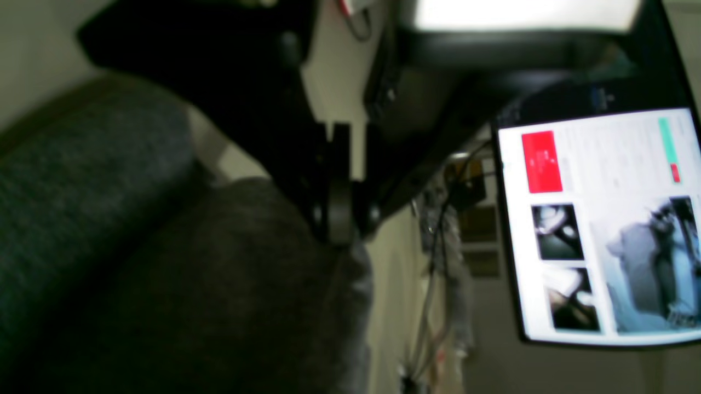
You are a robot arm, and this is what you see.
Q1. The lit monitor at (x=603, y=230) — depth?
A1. 50.8 cm.

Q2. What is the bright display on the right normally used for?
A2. Showing images and information

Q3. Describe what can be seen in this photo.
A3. A blurry, tilted view shows dark gripper-like parts reaching down from the top, with dark grey fabric-like material below and to the left. On the right is a bright display with a mostly white page, a red block and several camera-like pictures. Some thin cables hang in the background between them.

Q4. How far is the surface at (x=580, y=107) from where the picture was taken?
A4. 54.9 cm.

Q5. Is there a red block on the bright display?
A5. Yes, there is.

